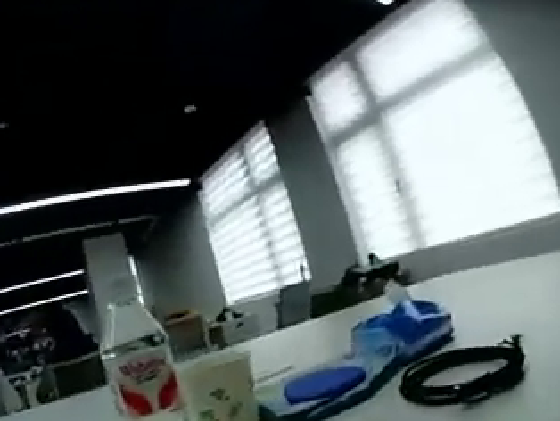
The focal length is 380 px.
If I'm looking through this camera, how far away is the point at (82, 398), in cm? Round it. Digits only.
77
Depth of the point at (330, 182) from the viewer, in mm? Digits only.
3342
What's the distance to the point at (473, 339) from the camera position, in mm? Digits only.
448
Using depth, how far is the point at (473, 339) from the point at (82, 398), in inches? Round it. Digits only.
35
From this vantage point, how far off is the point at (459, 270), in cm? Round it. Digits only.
238
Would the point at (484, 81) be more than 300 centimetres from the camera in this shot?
No
